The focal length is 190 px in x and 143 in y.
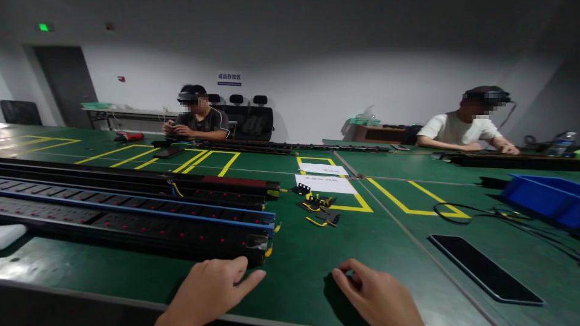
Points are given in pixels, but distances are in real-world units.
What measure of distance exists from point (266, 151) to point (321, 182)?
430mm

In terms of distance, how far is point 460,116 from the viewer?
5.720 feet

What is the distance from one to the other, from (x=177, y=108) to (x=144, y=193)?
315.9 cm

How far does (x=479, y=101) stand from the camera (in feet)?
5.53

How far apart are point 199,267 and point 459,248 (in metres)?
0.57

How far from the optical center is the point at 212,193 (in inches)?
20.88

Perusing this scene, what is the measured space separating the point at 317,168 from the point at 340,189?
22.5 cm

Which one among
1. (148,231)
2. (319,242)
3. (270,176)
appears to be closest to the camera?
(148,231)

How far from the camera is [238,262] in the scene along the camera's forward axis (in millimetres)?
322

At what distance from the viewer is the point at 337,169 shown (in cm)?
93.8

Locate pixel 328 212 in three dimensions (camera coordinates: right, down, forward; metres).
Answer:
(0.106, 0.187, 0.582)

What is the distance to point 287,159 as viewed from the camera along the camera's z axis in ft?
3.30

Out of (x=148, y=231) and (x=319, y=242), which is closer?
(x=148, y=231)

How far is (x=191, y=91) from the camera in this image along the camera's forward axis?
122.9 centimetres

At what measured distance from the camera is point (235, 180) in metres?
0.61

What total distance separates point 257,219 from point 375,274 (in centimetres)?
24.5

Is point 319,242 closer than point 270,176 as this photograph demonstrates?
Yes

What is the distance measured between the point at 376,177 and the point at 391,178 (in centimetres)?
6.5

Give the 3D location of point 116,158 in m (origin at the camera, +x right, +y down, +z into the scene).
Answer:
(-0.830, -0.024, 0.782)

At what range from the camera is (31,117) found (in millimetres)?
1322

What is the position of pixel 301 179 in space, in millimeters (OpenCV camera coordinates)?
(41, 86, 792)

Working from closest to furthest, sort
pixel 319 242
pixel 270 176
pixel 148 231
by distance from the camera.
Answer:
pixel 148 231
pixel 319 242
pixel 270 176
